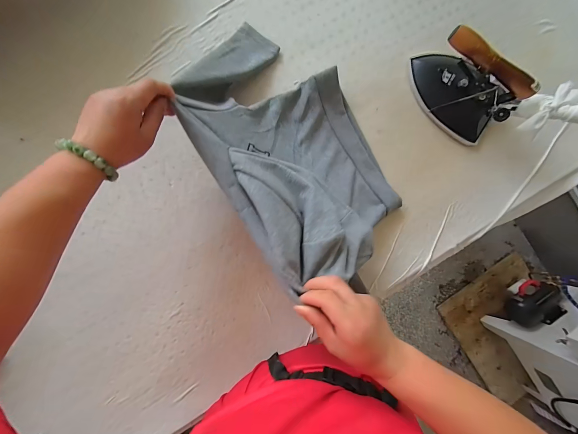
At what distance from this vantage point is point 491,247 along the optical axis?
1.484m

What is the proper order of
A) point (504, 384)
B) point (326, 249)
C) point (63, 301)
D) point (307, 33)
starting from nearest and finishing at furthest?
1. point (326, 249)
2. point (63, 301)
3. point (307, 33)
4. point (504, 384)

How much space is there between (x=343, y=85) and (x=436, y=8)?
0.265 metres

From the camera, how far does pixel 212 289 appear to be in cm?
48.6

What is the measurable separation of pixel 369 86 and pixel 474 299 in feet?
4.754

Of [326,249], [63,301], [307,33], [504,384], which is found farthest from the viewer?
[504,384]

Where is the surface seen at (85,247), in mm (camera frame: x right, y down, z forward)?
(-360, 54, 462)

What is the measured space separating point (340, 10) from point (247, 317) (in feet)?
2.080

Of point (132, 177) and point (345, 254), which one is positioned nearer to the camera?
point (345, 254)

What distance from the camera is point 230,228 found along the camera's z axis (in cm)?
48.9

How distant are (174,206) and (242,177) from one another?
0.639 ft

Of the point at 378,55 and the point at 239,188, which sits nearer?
the point at 239,188

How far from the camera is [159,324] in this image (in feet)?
1.562

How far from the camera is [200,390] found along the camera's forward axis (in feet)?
1.568

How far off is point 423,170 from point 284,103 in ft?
1.011

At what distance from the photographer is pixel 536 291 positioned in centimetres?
122.7

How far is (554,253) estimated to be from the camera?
4.455 ft

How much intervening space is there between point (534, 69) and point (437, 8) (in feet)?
0.766

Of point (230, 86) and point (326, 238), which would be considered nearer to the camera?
point (326, 238)

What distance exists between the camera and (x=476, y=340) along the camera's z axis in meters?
1.426

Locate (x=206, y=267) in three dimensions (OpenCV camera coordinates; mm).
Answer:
(-154, 95, 487)

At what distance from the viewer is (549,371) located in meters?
1.124

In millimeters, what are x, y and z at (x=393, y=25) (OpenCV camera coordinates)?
(215, -394, 535)
